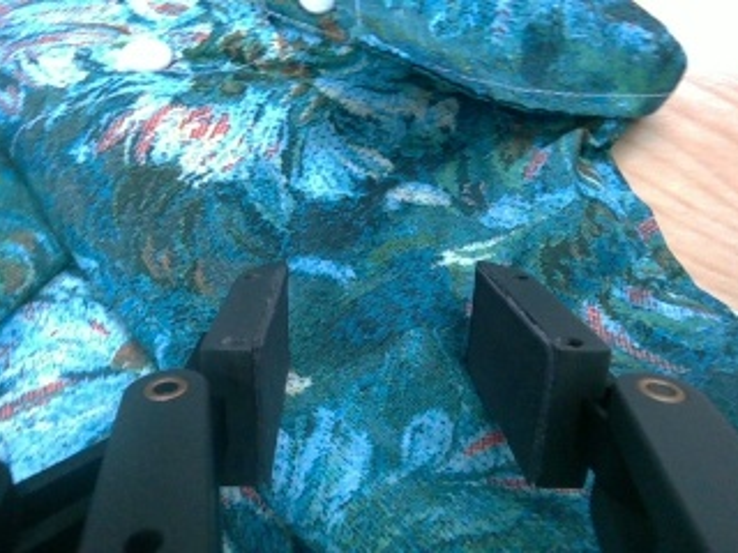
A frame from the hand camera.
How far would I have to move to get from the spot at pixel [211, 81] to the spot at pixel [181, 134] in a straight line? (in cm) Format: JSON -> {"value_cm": 2.4}
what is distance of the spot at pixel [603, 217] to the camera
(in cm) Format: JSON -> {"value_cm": 10.7}
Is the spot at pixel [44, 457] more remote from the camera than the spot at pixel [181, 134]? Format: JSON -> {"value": false}
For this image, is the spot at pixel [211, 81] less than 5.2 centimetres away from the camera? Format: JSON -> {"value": false}
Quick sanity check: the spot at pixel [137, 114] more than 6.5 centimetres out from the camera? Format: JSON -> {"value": true}
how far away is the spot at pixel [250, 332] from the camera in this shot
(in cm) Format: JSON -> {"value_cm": 7.3}
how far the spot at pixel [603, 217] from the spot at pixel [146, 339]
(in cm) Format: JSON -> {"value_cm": 9.4}
